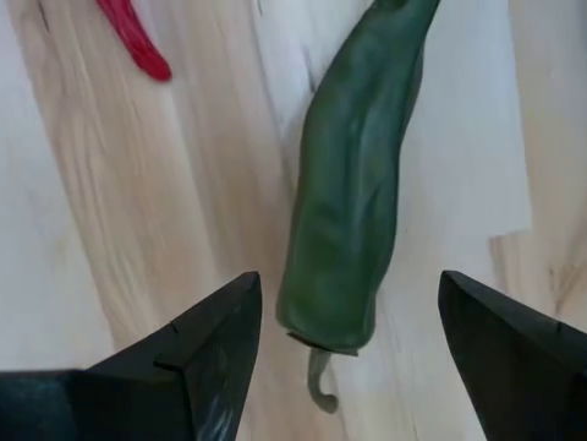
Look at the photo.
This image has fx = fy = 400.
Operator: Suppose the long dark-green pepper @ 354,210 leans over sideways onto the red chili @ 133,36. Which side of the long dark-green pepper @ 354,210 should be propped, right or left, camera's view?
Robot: left
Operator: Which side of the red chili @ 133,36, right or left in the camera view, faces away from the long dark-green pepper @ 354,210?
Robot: left
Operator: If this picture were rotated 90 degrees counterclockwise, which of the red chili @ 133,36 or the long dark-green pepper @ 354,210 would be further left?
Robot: the red chili
